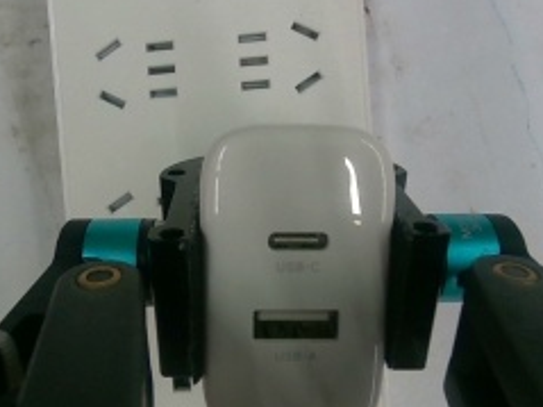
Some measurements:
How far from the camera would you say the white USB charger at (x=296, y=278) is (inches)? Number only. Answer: 3.6
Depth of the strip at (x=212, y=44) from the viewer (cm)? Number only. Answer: 13.1
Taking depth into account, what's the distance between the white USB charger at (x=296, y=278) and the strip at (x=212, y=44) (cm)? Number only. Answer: 7.1
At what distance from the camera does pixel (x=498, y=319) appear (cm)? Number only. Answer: 7.0
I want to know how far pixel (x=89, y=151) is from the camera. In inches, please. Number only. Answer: 5.2
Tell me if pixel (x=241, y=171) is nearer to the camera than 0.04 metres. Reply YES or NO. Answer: NO
